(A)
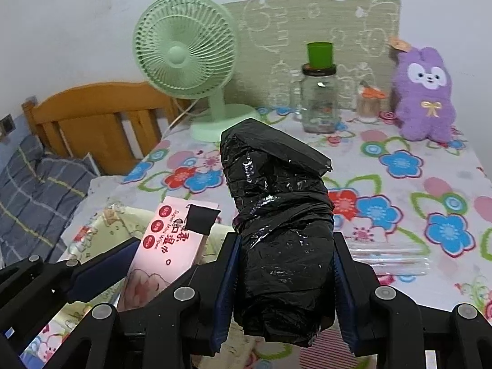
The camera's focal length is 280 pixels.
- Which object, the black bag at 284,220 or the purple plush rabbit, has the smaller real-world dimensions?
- The black bag
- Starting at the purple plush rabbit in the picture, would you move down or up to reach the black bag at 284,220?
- Down
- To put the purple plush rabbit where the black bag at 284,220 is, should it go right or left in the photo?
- Left
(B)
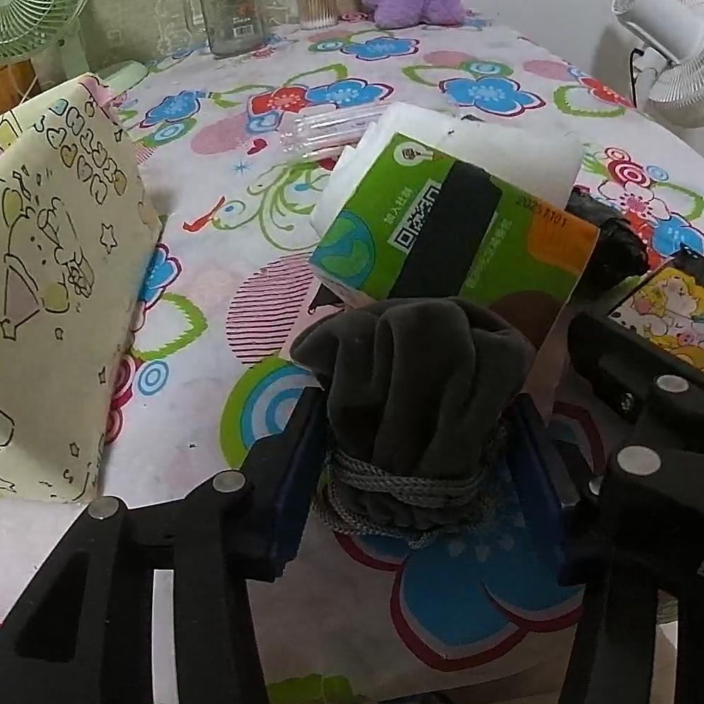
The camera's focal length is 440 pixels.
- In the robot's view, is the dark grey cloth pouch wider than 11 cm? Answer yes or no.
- No
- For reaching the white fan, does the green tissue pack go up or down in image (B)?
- Up
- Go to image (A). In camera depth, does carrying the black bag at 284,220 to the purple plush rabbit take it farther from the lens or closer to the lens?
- Farther
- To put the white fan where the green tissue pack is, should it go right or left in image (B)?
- Left
